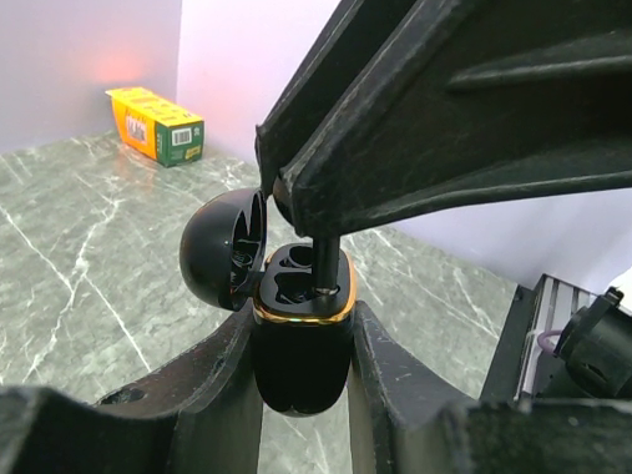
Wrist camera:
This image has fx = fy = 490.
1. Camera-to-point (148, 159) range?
about 78.3 centimeters
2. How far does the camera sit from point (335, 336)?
about 11.0 centimeters
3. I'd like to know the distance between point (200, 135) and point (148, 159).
about 8.9 centimeters
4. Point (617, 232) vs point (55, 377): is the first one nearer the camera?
no
